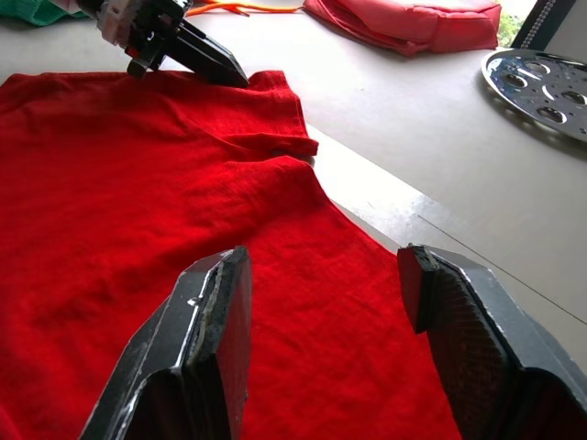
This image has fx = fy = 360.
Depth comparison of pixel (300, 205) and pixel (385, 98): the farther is pixel (385, 98).
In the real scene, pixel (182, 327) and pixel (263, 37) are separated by 42.5 cm, point to point.
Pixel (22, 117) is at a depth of 24.3 cm.
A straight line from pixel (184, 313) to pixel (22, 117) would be 25.8 cm long.
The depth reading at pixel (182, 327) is 6.2 cm.
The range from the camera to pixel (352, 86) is 36.2 cm.
